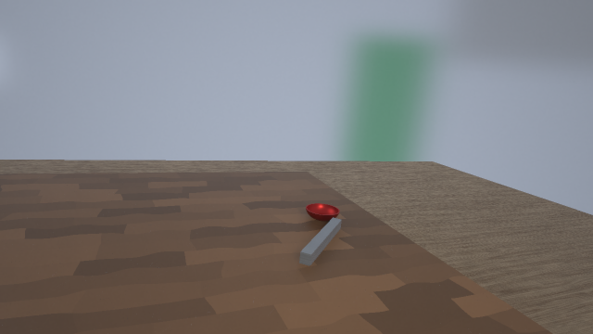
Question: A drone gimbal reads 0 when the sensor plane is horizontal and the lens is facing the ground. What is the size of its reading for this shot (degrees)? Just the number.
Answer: 77

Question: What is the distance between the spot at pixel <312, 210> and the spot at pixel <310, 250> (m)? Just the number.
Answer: 0.274

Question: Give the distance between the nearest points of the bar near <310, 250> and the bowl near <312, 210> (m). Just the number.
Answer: 0.011

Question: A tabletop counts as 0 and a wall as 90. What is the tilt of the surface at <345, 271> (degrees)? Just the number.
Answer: 0

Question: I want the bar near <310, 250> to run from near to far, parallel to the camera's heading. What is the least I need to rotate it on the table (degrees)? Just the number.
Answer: 21

